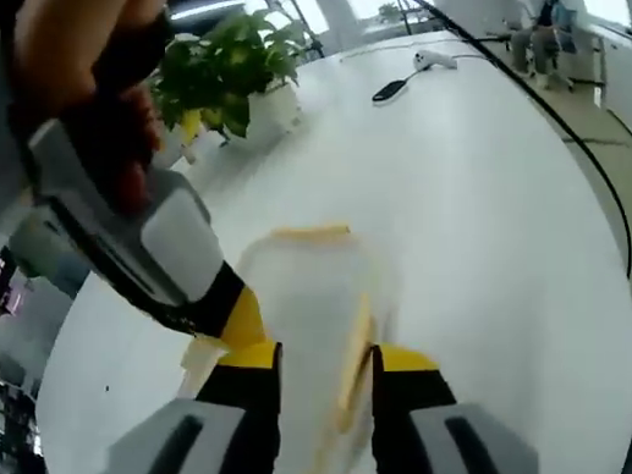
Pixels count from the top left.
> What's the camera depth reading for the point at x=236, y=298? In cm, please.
9.6 cm
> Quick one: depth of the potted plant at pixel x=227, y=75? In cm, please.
38.4 cm
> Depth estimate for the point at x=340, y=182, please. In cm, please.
33.5 cm
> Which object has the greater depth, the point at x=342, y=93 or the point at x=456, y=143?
The point at x=342, y=93
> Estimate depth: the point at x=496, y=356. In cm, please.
12.9 cm
